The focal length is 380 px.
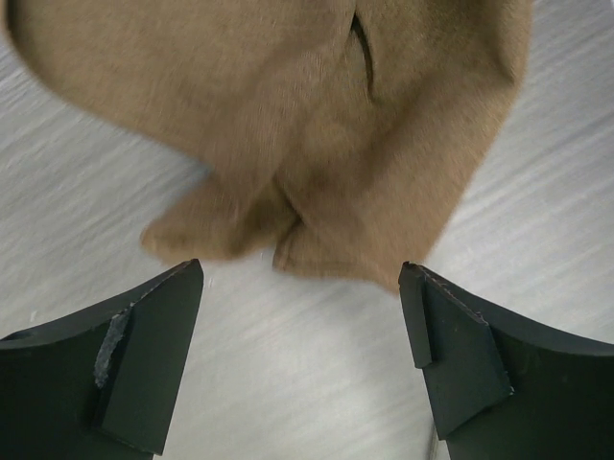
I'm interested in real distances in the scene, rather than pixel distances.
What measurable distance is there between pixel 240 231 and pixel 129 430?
0.452 ft

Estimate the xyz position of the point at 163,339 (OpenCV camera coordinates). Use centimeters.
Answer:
(-4.4, 3.3, 11.3)

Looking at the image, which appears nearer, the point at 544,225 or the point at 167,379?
the point at 167,379

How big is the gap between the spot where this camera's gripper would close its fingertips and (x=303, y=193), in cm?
7.1

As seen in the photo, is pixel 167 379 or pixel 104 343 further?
pixel 167 379

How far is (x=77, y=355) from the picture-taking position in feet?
0.23

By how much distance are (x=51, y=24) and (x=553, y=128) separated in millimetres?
314

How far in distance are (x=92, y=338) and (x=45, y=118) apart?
0.22 meters

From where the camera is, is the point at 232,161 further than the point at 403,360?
No

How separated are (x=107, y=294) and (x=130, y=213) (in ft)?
0.19

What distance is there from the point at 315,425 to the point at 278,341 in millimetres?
71

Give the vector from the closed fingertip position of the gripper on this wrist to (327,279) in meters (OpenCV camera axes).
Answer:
(0.016, 0.015, 0.102)

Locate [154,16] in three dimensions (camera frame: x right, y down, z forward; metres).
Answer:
(-0.092, -0.127, 0.222)

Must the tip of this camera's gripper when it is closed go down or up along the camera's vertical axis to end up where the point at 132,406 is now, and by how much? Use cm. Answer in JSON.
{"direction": "down", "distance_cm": 2.7}

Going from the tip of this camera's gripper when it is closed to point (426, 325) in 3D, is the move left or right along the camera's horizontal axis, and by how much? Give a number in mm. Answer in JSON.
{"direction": "right", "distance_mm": 42}

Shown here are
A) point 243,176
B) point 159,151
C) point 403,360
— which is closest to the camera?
point 243,176

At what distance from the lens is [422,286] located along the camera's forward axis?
0.13 metres

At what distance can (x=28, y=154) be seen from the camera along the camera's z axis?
23.6 centimetres

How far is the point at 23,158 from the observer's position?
0.24 meters

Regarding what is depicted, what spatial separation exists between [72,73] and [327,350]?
0.24 m

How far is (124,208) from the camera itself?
242 mm

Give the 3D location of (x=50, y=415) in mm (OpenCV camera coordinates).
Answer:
(-46, 33, 66)

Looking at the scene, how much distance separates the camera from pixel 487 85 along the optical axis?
172 mm

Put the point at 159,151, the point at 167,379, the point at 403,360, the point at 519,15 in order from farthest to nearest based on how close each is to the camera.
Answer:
the point at 403,360 → the point at 159,151 → the point at 519,15 → the point at 167,379

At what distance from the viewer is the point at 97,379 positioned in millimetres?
78

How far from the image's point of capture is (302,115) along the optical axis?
0.20 m

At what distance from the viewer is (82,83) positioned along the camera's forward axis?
0.749ft
